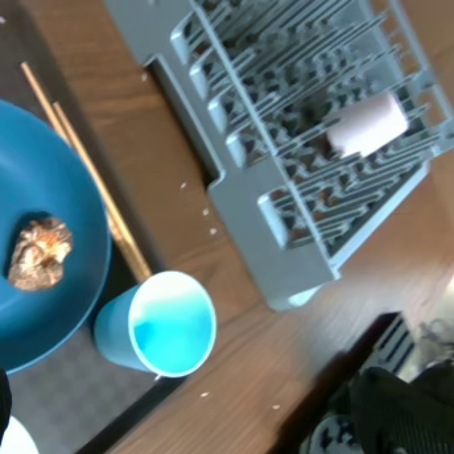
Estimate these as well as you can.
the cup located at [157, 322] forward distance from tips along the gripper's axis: 23 cm
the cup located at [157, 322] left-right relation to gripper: Left
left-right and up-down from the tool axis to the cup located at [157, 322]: Left by 2 cm, down by 16 cm
